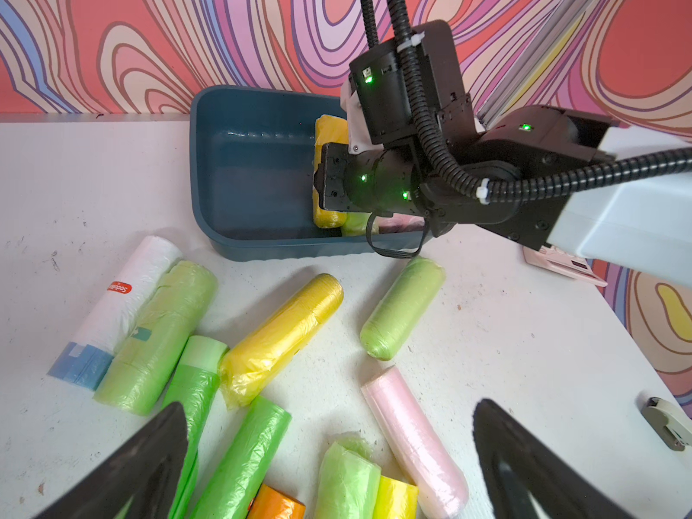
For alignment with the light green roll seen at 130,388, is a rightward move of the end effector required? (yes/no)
no
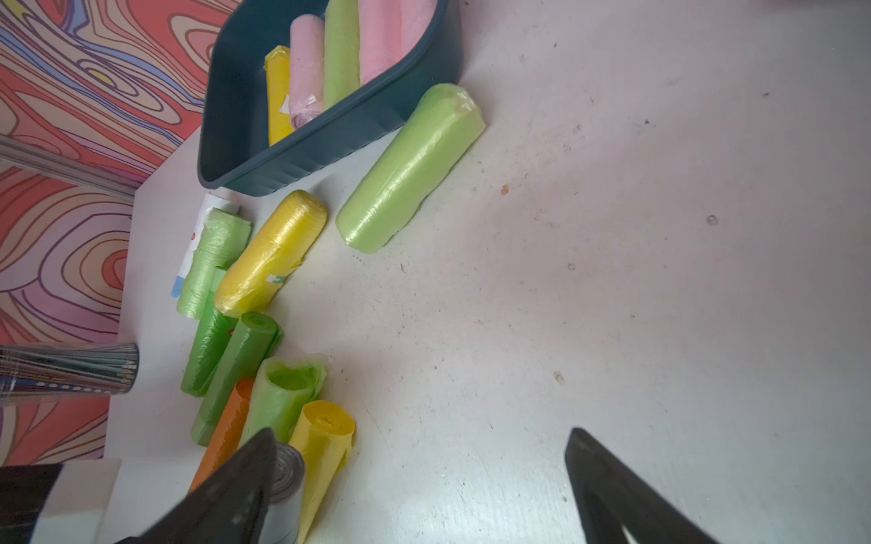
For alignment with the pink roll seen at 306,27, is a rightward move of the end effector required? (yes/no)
no
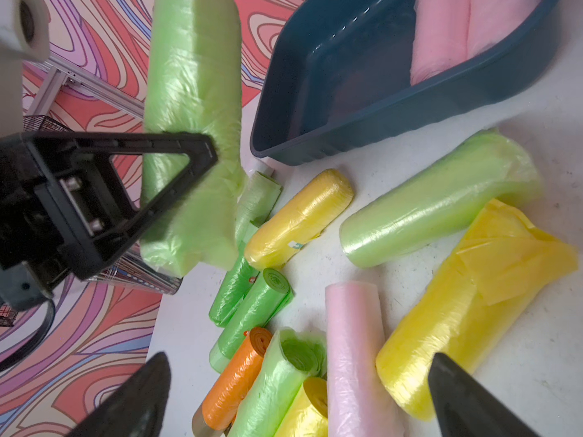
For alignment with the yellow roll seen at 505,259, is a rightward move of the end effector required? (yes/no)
yes
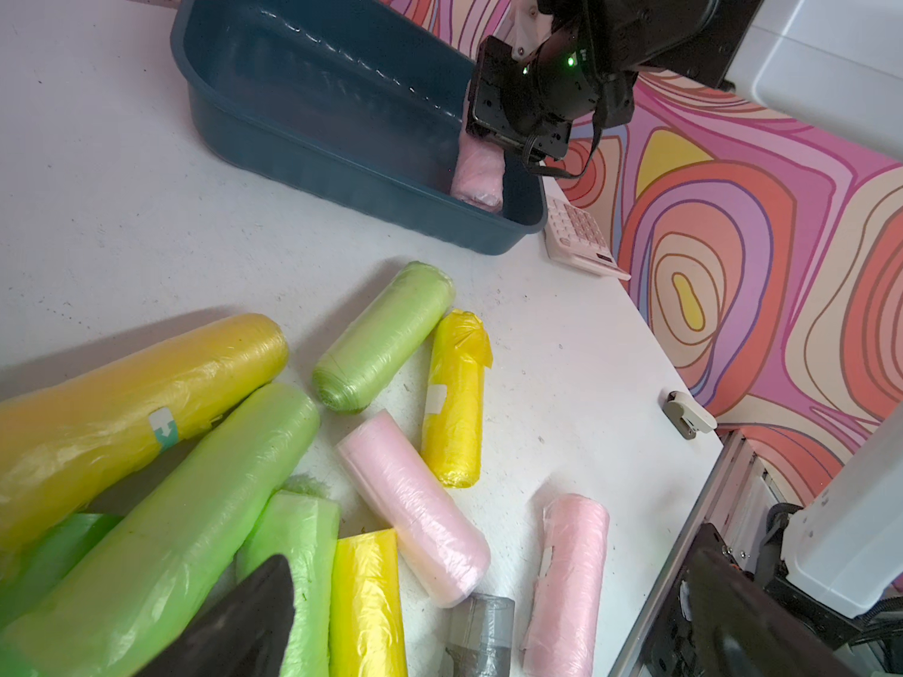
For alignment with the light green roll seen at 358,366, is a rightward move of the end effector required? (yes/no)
no
